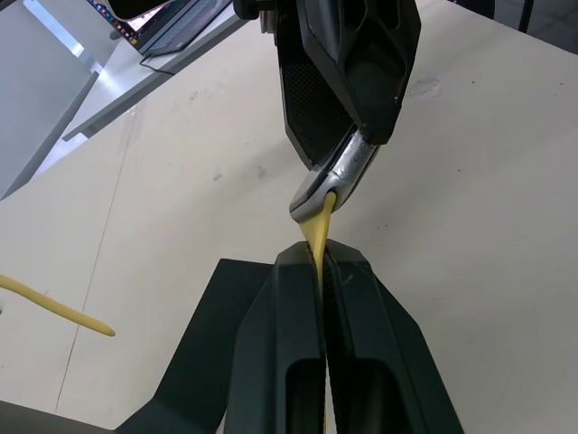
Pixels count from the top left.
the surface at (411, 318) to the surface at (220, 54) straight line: 60 cm
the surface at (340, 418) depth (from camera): 7 cm
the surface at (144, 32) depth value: 90 cm
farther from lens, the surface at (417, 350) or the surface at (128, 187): the surface at (128, 187)
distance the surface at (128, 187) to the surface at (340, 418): 44 cm
